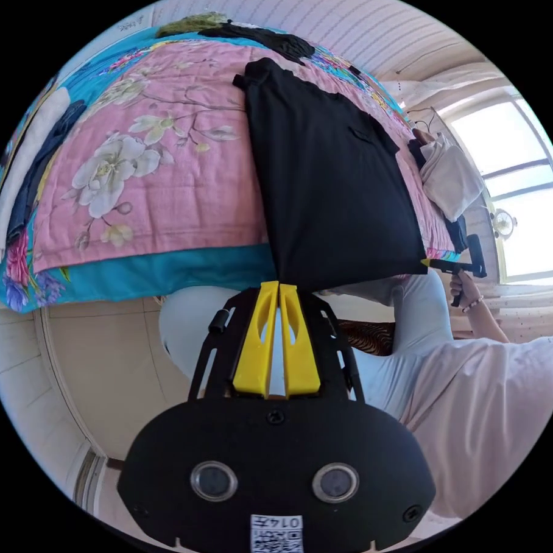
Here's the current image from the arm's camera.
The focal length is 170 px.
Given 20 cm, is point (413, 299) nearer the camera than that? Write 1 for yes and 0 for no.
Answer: 0
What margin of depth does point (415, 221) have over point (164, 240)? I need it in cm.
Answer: ~24.8 cm.
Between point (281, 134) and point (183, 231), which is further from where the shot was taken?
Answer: Point (281, 134).
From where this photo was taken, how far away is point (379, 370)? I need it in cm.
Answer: ~30.9 cm.
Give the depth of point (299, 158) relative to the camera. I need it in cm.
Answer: ~27.9 cm.
